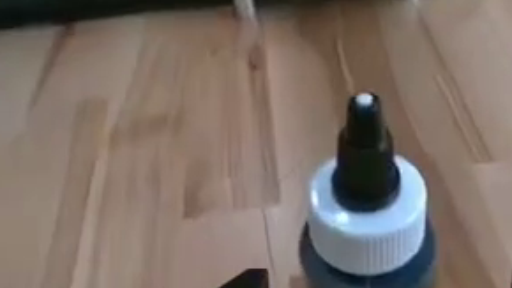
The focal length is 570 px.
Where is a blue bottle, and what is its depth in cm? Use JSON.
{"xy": [366, 244], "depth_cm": 12.2}
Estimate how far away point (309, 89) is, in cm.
30.8
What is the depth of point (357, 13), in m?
0.358
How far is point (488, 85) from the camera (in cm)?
30.3
